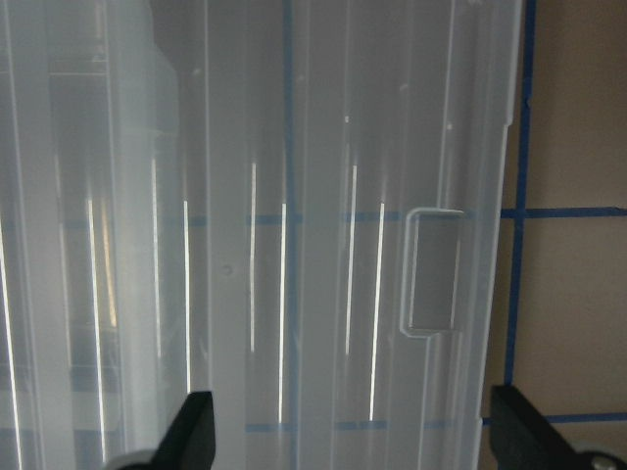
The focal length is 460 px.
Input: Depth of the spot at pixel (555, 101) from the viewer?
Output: about 46.0 centimeters
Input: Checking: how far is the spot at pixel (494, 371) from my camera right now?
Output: about 51.2 centimeters
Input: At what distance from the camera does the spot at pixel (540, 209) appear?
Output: about 47.9 centimeters
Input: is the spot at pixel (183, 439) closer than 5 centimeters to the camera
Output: no
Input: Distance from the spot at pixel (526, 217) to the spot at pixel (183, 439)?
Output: about 45.0 centimeters
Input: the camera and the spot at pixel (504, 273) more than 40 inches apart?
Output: no
